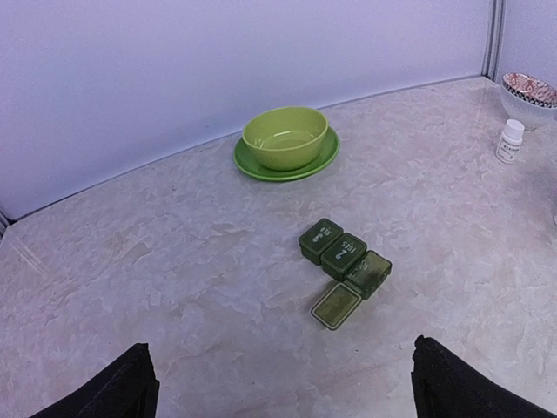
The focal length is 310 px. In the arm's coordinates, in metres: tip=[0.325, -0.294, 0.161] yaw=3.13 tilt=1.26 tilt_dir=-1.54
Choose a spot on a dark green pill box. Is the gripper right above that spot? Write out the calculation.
Dark green pill box: pixel (345, 256)
Spot straight below the gripper: (306, 417)
Error right in the image: about 0.044 m
Error up in the image: about 0.135 m
Image right, in the arm's axes = (cos(yaw), sin(yaw)) = (cos(3.13), sin(3.13)) = (-1.000, 0.012)
Image up, in the arm's axes = (-sin(yaw), cos(yaw)) = (-0.012, -1.000)
Move = error right * image right + error up * image up = 0.044 * (-1.000, 0.012) + 0.135 * (-0.012, -1.000) = (-0.046, -0.134) m
New position = tip + move = (0.325, -0.294) + (-0.046, -0.134) = (0.279, -0.428) m
Distance to move = sqrt((-0.046)^2 + (-0.134)^2) = 0.142 m
Lined up (within 0.02 m)? 0.142 >= 0.02, so no
